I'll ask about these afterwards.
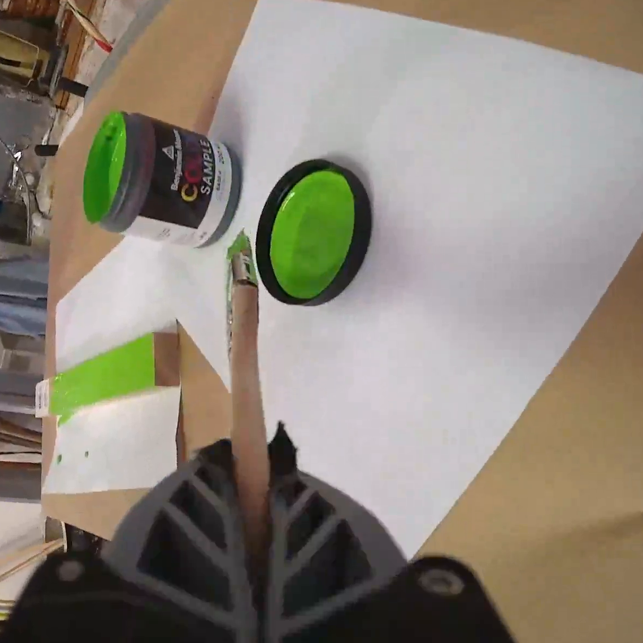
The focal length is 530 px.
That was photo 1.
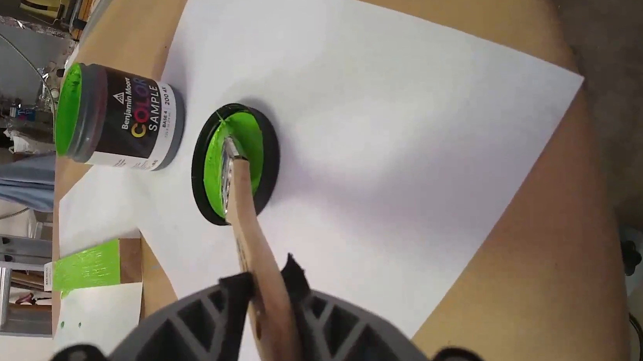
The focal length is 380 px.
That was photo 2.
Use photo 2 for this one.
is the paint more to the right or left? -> left
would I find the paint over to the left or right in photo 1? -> left
